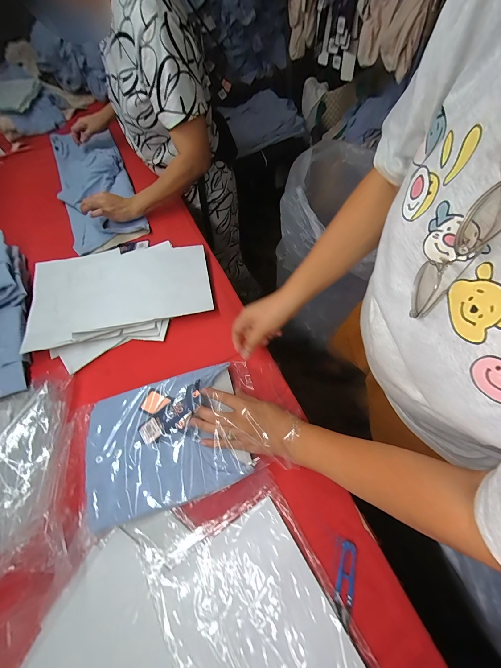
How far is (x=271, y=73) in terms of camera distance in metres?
1.255

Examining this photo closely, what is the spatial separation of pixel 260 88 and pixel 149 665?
1.892 metres

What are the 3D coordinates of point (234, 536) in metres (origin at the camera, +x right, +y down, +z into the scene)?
(-0.025, 0.306, 0.395)

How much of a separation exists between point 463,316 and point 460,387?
0.188 ft

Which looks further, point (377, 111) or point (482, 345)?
point (377, 111)

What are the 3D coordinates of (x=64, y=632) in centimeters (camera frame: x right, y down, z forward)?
(-25.5, 41.1, 35.8)

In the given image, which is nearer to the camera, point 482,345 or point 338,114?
point 482,345

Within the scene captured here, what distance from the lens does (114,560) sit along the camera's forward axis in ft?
1.290

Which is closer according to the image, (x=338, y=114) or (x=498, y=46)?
(x=498, y=46)

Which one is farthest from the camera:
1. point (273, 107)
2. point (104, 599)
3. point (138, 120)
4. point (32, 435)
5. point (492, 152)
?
point (273, 107)

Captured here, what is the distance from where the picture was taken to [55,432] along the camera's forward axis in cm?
46.6

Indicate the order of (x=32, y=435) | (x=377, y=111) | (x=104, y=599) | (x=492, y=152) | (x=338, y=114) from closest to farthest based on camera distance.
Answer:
1. (x=492, y=152)
2. (x=104, y=599)
3. (x=32, y=435)
4. (x=377, y=111)
5. (x=338, y=114)

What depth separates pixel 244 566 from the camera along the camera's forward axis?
0.380 m

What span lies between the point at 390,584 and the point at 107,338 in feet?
2.086

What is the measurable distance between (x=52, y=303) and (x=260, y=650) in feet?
2.266

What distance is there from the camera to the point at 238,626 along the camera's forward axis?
35.3 centimetres

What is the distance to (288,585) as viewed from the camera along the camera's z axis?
1.203 feet

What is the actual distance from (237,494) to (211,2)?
1648 millimetres

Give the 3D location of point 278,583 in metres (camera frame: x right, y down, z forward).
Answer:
(0.040, 0.353, 0.368)

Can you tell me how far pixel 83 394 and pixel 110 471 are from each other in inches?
7.40

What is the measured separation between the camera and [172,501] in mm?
398

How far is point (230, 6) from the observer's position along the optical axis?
1045 millimetres

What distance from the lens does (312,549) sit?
1.263ft
